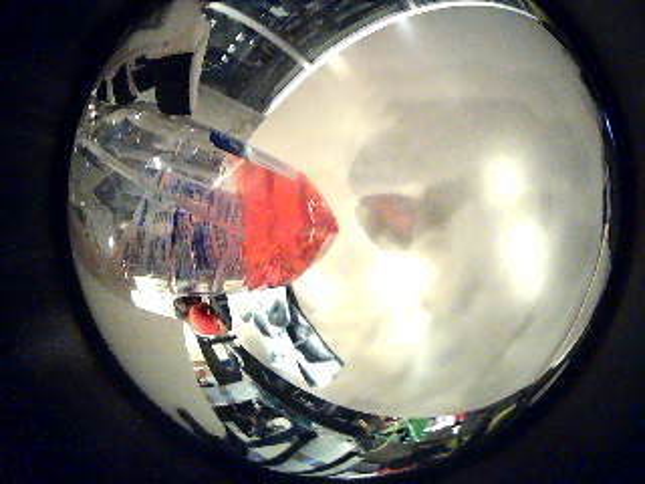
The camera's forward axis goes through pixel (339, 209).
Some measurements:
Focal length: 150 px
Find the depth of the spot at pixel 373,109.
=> Estimated at 10 in.
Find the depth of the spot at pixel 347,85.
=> Estimated at 12 in.
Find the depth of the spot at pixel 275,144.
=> Estimated at 17 in.
